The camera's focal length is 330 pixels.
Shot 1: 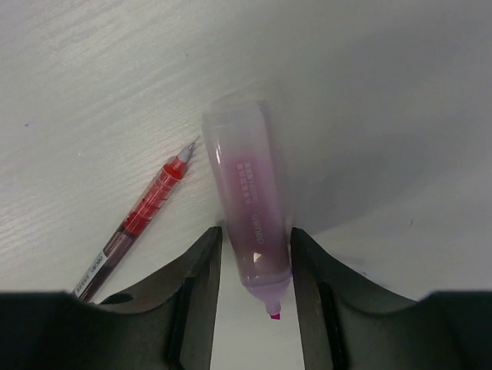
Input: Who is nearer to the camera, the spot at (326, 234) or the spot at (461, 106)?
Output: The spot at (461, 106).
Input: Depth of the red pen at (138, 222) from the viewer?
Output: 14.4cm.
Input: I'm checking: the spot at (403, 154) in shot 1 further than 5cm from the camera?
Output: Yep.
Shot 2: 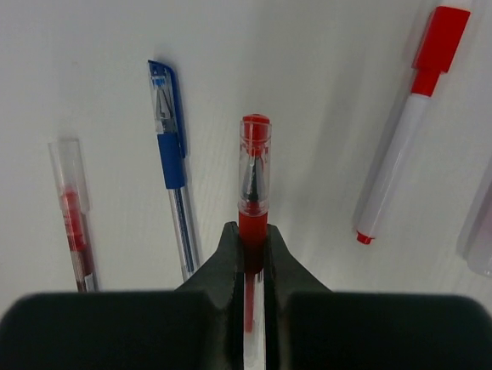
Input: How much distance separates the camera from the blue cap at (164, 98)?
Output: 17.0cm.
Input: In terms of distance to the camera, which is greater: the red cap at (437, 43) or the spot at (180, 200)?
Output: The spot at (180, 200).
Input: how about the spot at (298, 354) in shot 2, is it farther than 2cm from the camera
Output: Yep.
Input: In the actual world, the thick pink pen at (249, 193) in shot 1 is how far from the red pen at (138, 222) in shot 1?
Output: 5.1cm.
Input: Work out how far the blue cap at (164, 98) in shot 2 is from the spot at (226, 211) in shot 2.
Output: 6.6cm.
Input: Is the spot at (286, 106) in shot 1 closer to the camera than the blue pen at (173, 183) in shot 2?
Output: Yep.
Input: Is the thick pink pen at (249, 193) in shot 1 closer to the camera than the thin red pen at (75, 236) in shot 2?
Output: Yep.
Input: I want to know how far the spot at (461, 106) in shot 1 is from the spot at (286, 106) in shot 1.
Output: 6.7cm.
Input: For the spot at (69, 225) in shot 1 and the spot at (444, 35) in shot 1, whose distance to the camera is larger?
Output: The spot at (69, 225) in shot 1.
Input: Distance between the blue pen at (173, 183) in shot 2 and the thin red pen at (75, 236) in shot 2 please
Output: 7.7cm.
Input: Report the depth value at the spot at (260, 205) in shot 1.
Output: 13.4cm.
